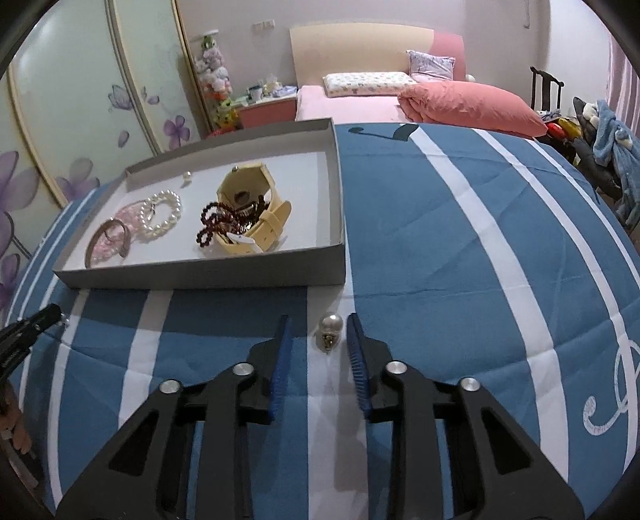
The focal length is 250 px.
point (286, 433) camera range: 9.8 cm.
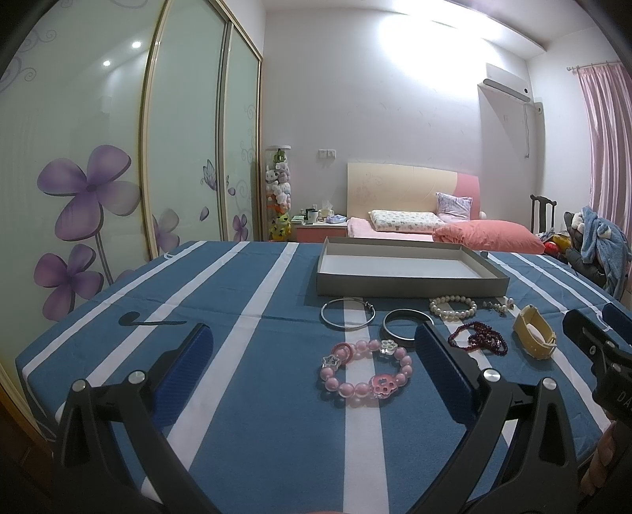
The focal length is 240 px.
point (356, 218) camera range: 231.1 cm.
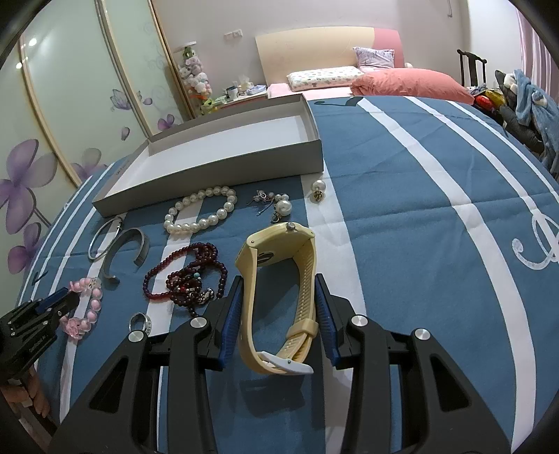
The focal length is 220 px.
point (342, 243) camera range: 14.6 cm.
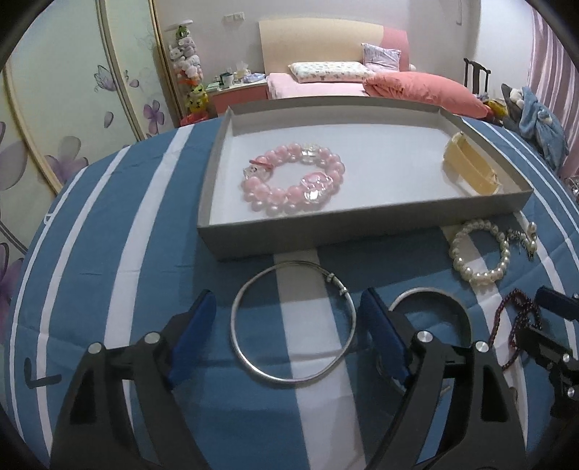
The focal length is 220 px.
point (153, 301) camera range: 12.6 cm.
